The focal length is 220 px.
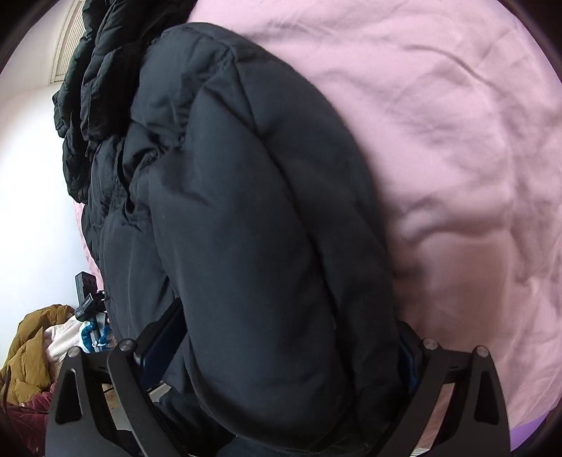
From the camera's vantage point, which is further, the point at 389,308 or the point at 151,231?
the point at 151,231

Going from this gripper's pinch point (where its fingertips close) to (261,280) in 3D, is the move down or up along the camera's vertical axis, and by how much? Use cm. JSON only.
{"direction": "up", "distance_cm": 2.5}

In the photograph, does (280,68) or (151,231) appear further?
(151,231)

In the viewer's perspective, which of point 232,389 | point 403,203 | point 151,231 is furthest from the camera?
point 151,231

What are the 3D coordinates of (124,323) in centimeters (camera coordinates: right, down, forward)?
(-15.0, 8.5, 15.8)

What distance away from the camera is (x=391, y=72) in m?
0.062

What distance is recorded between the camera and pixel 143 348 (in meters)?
0.064

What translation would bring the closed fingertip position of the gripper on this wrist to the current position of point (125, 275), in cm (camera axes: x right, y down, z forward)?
(-11.6, -0.8, 0.2)

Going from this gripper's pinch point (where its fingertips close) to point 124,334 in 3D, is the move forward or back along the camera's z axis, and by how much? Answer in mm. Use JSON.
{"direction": "forward", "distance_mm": 37}

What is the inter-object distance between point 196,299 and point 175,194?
33mm

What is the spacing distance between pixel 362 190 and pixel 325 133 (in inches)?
0.89

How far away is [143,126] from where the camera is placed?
114 mm

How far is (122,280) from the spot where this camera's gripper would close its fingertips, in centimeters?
12.5

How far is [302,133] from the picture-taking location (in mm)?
62

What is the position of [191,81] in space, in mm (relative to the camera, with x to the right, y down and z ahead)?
(-39, -71, 74)

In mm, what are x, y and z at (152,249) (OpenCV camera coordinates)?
(-75, 8, 114)

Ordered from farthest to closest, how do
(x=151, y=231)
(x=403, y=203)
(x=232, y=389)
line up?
(x=151, y=231) > (x=403, y=203) > (x=232, y=389)

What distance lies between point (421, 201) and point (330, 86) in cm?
6.7

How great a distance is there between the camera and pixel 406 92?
63 mm

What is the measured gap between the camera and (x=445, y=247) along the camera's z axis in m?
0.075

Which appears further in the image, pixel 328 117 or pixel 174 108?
pixel 174 108

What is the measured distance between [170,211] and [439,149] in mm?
105

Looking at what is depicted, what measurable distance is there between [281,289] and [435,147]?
0.082 m

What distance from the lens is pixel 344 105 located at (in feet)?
0.271

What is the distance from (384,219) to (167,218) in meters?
0.087

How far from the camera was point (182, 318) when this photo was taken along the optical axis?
9.2 centimetres

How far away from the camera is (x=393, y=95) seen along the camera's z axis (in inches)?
2.63
